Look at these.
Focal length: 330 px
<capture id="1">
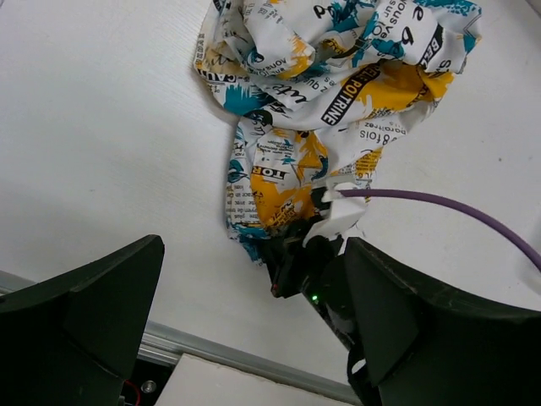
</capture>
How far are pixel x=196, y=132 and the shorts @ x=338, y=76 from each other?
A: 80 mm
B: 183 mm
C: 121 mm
B
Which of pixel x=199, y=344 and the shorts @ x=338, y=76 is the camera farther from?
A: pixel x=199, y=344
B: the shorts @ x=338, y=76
A
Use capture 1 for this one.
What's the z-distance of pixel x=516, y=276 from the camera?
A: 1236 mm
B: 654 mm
B
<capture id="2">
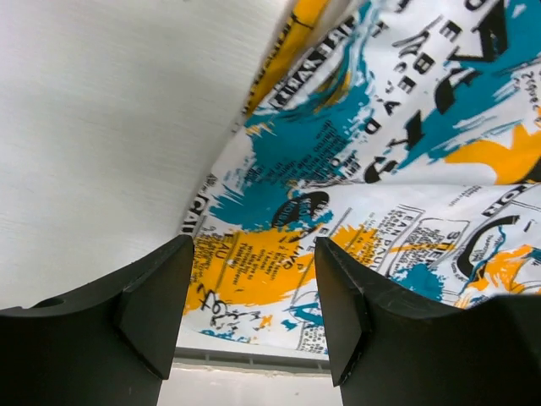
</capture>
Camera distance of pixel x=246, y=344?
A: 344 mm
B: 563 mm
A
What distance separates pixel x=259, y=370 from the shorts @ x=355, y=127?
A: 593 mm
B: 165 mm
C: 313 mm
C
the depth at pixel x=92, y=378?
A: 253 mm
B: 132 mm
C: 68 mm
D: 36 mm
C
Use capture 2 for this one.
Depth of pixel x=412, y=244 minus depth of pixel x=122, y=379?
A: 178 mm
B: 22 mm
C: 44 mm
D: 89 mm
A
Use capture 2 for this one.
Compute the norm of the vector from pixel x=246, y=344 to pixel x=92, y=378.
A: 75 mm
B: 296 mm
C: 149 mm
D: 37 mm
B
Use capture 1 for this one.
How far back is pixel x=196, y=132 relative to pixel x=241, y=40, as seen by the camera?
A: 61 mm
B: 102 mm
A
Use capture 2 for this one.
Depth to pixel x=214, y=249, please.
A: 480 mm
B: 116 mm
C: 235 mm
C
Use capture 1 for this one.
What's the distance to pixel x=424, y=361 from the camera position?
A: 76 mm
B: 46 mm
A
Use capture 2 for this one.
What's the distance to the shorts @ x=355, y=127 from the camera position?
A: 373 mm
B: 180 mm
B
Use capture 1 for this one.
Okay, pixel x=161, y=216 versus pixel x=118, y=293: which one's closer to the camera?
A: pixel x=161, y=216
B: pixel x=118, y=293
B
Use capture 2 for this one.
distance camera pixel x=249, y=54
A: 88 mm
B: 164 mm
B
